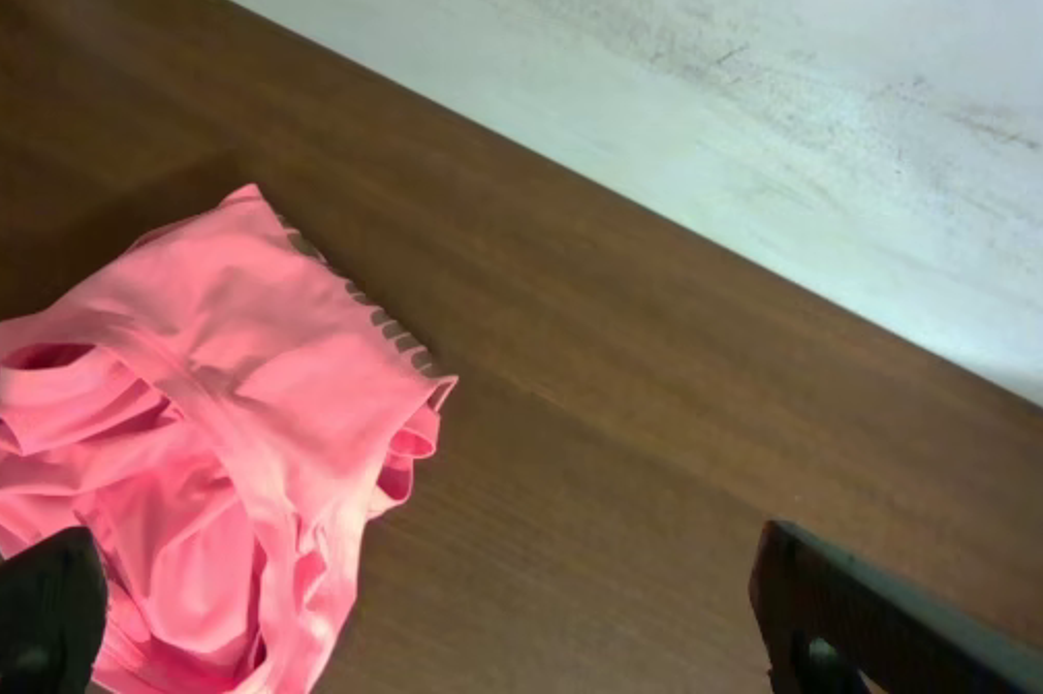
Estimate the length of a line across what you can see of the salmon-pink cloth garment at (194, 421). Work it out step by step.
Physical size ≈ 21.6 cm
Endpoints: (88, 279), (342, 621)
Size in the image = √((342 − 88)² + (621 − 279)²) = 426 px
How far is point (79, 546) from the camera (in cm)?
8.9
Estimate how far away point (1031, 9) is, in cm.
23.3
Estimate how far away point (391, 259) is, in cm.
40.7
